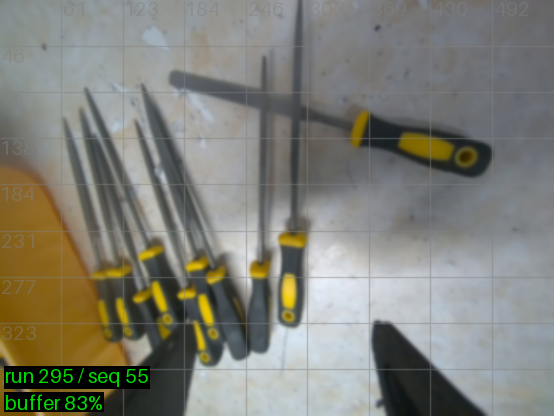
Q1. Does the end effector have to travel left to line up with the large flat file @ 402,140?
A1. no

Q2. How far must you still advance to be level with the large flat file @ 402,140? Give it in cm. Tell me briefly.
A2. 5.0 cm more.

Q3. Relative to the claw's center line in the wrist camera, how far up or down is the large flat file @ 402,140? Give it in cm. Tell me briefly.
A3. Move 6.4 cm up.

